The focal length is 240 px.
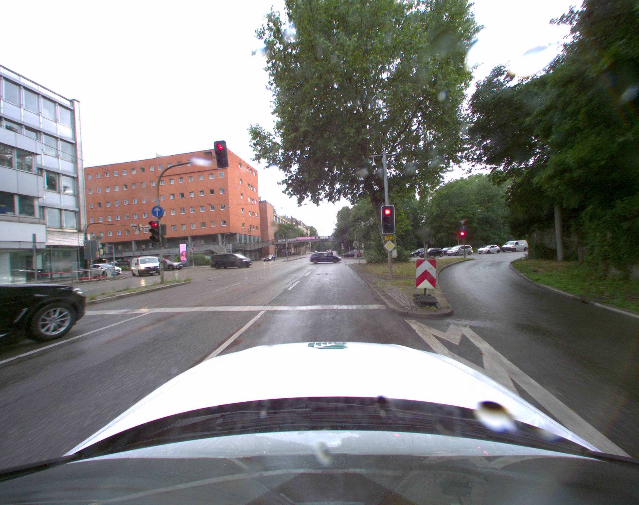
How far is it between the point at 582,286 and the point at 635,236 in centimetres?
247

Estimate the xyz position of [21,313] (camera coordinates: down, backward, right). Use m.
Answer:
(1.04, -4.02, -5.09)

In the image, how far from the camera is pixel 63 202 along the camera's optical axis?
23965 mm

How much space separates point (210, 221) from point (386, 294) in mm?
59769

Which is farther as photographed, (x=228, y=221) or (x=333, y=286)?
(x=228, y=221)

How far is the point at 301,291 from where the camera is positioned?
363 inches

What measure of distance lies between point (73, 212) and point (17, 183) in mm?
7320

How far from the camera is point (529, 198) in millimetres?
17830

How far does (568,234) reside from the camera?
720 inches

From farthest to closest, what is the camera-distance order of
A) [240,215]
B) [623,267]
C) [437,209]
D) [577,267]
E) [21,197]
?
[240,215], [437,209], [21,197], [577,267], [623,267]

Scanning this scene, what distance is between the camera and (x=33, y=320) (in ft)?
13.9

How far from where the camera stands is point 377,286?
929 centimetres

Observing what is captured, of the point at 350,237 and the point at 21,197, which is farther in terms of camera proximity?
the point at 350,237

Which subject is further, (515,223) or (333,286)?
(515,223)

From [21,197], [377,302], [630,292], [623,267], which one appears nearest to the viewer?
[377,302]

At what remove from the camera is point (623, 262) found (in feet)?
30.3

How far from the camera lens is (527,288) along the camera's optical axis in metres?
9.67

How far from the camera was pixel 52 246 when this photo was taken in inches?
889

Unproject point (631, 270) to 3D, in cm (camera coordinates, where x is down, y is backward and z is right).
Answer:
(71, -899, 1158)

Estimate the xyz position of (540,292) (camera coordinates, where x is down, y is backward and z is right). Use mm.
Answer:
(1508, -8866, 8039)

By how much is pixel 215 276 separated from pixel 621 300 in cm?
2007

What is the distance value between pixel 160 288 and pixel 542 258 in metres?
27.0

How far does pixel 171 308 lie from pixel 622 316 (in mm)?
11789
